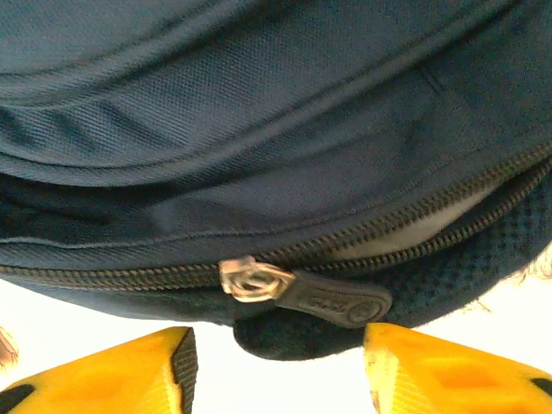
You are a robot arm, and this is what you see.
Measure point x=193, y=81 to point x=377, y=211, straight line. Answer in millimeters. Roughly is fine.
about 46 mm
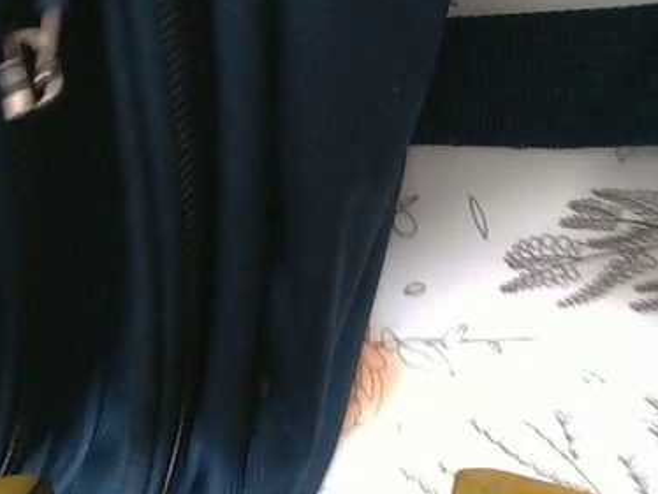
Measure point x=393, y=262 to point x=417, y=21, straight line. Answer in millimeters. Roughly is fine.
about 50 mm
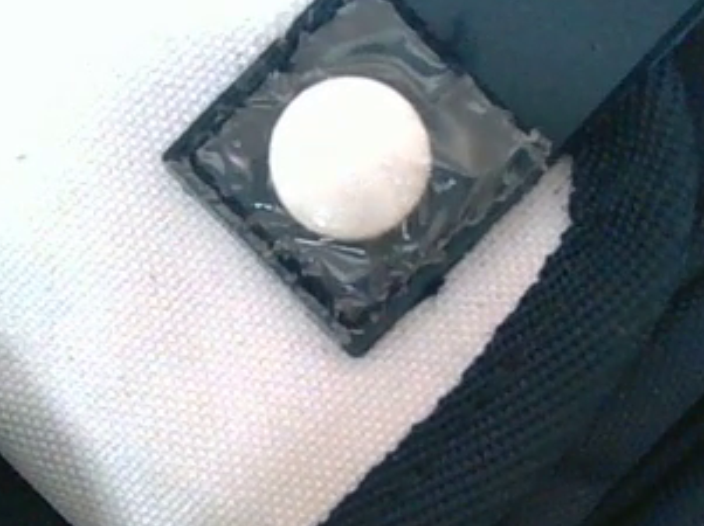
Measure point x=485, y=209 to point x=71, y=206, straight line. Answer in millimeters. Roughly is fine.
about 37 mm
